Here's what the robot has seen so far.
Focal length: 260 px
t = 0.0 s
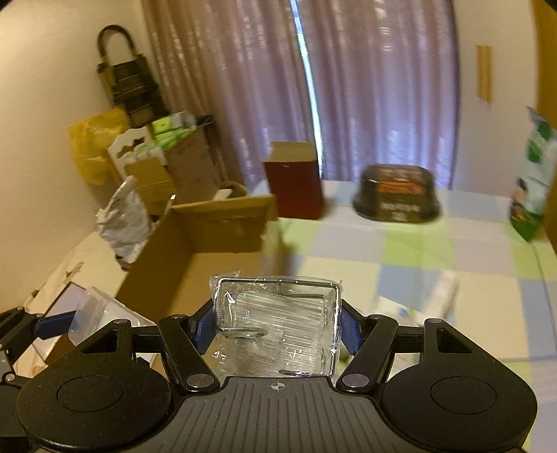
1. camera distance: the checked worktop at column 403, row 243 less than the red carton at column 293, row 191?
Yes.
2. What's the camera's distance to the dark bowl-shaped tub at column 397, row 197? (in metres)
0.511 m.
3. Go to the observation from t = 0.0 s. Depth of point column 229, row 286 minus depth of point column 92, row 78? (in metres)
-1.025 m.
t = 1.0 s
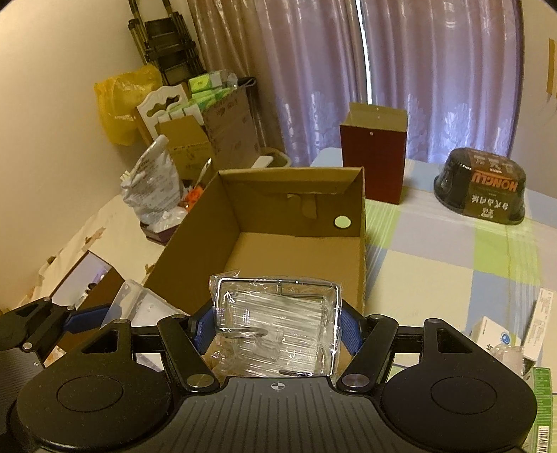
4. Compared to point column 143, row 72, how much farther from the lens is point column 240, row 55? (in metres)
0.331 m.
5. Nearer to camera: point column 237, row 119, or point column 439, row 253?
Point column 439, row 253.
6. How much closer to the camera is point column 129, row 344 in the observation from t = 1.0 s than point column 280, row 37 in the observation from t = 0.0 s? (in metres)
1.116 m.
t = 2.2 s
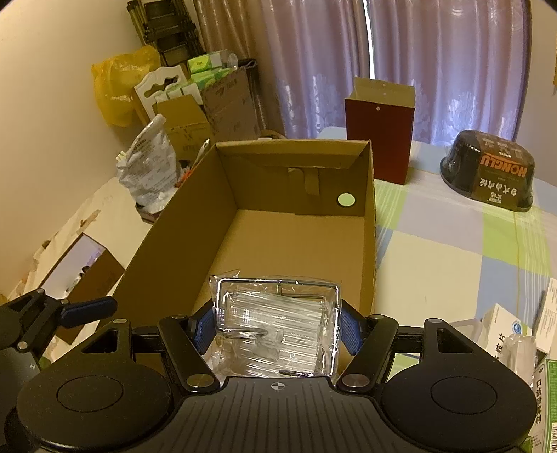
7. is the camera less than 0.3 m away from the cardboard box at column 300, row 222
No.
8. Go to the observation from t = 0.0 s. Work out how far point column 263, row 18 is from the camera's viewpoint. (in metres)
1.125 m.
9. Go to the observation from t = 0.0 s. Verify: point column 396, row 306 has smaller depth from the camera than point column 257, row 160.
Yes.
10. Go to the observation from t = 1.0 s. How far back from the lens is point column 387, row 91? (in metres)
1.187 m.
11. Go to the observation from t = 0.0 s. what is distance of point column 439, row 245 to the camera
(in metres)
0.456 m.
